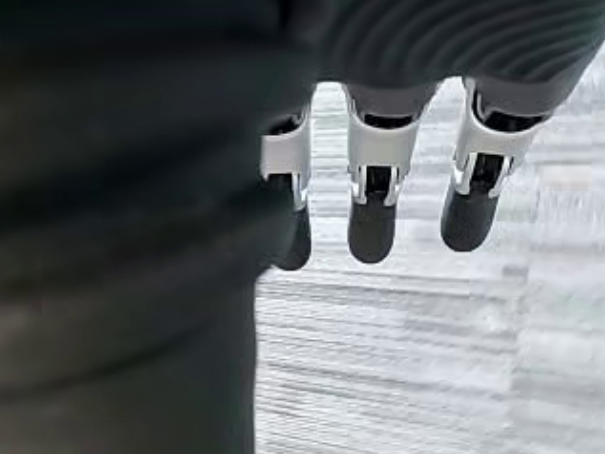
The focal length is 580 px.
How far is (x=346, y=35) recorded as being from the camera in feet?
0.272

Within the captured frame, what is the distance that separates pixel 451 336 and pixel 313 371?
163 millimetres

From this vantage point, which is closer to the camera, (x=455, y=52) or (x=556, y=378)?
(x=455, y=52)

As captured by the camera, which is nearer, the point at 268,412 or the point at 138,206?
the point at 138,206

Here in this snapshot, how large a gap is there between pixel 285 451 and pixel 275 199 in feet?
2.020

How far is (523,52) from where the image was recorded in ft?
0.305

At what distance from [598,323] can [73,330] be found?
22.26 inches

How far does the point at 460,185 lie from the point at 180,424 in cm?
12.2

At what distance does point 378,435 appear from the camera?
585 mm

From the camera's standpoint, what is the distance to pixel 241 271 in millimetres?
65

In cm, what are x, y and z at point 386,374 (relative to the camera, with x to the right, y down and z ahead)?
(9.1, 16.0, 60.5)

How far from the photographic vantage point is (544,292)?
0.558 m

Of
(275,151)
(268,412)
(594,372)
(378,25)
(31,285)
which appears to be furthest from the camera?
(268,412)

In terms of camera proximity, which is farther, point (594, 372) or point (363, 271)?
point (363, 271)

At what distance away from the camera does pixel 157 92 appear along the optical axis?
54 millimetres

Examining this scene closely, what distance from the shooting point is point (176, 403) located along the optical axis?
62 millimetres

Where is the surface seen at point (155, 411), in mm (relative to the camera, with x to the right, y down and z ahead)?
(-16, 20, 60)

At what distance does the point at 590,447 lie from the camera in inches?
19.32

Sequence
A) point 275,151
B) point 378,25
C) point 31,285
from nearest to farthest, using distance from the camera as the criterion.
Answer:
point 31,285
point 378,25
point 275,151

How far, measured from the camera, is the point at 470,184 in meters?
0.162

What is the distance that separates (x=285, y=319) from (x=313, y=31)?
0.634 meters

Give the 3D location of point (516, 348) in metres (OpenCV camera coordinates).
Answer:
(0.213, 0.120, 0.552)
